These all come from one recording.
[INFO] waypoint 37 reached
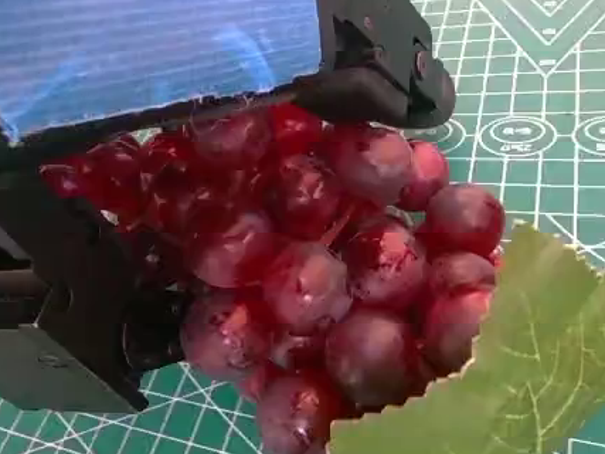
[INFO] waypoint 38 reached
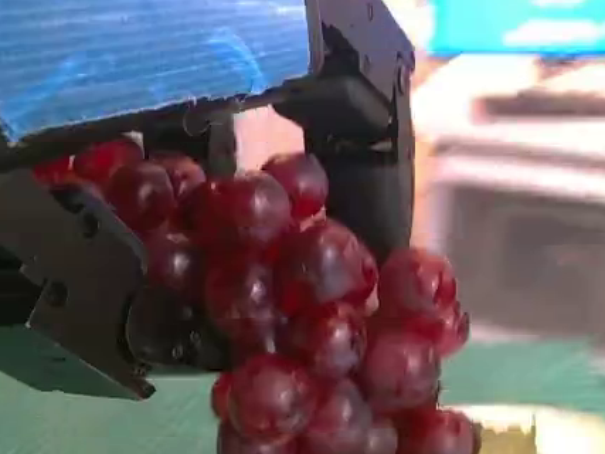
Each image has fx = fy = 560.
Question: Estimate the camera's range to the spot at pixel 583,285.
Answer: 53.9in.

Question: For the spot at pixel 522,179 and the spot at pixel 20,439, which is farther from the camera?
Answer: The spot at pixel 522,179.

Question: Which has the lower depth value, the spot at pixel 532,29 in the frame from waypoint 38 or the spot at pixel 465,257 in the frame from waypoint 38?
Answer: The spot at pixel 532,29 in the frame from waypoint 38.

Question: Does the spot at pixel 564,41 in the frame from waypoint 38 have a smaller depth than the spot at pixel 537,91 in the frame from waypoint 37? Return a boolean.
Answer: False

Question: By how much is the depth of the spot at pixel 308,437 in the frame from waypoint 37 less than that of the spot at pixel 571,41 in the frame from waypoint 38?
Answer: 42.5in.

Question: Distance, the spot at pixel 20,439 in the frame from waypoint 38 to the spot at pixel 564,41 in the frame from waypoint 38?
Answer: 48.9in.

